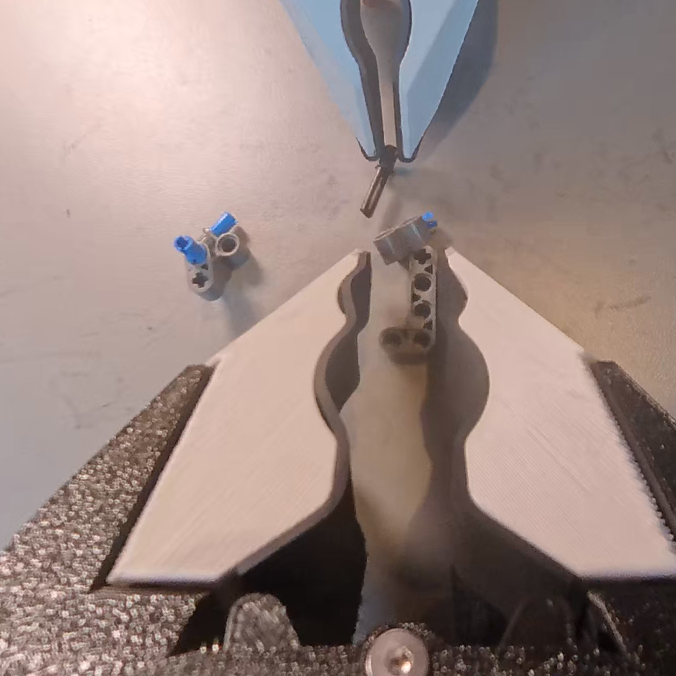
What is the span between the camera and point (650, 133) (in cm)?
15.4

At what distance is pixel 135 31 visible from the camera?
0.209 m

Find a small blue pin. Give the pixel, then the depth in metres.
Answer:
(429, 221), 0.159 metres

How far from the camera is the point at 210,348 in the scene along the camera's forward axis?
17.0cm

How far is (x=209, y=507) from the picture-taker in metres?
0.075

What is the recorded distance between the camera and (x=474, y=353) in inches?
3.88

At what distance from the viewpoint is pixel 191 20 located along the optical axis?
0.671 feet

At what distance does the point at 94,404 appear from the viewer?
17.4 cm
